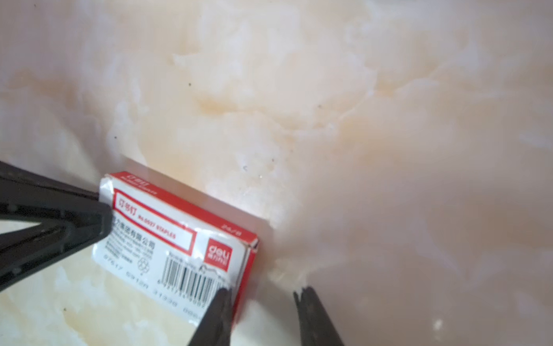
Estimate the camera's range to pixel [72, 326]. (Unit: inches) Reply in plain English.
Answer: Looking through the camera, pixel [72, 326] is about 5.6 in away.
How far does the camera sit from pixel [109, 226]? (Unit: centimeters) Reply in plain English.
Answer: The z-distance from the camera to pixel [109, 226] is 11.3 cm.
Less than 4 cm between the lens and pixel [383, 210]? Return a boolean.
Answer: false
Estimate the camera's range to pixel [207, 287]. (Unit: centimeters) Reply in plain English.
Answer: From the viewpoint of this photo, pixel [207, 287] is 10.2 cm away.
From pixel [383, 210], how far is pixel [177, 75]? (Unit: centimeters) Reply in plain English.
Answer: A straight line from pixel [383, 210] to pixel [177, 75] would be 9.2 cm long.
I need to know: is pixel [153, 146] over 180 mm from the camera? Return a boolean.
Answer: false
